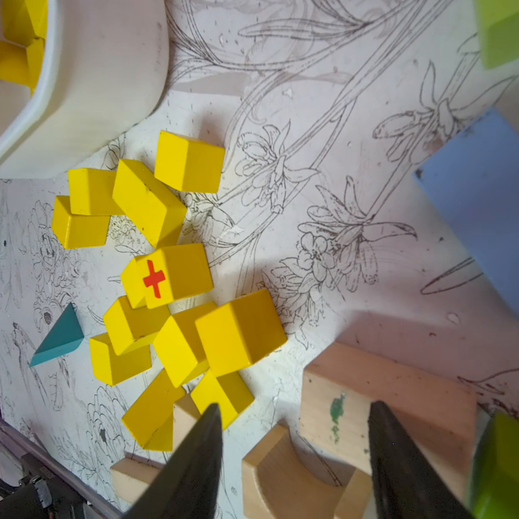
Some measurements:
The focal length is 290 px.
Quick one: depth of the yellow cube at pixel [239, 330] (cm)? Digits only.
13.5
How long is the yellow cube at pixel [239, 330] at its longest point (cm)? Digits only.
4.0
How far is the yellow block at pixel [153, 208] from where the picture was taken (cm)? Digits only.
18.6
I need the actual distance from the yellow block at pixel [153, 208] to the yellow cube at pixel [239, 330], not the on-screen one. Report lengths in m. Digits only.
0.102
